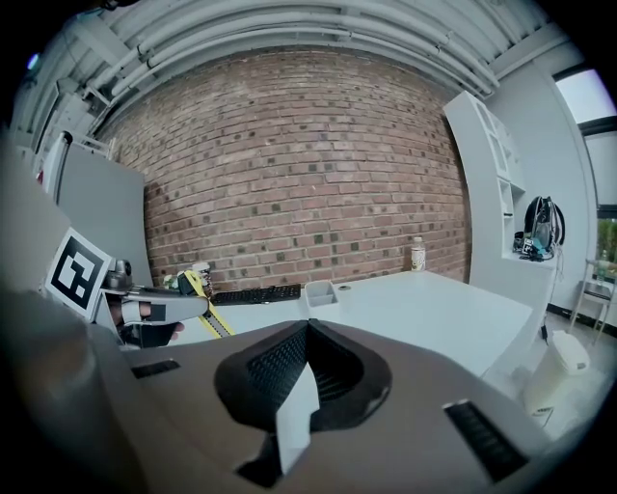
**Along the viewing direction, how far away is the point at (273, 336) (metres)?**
Around 0.08 metres.

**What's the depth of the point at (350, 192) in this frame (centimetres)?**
Around 67 centimetres.

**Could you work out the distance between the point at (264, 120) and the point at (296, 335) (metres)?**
Around 0.92 metres.

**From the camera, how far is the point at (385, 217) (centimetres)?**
Around 70 centimetres.

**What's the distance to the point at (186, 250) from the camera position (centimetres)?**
Around 64 centimetres.

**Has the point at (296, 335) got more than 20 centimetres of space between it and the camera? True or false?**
False.

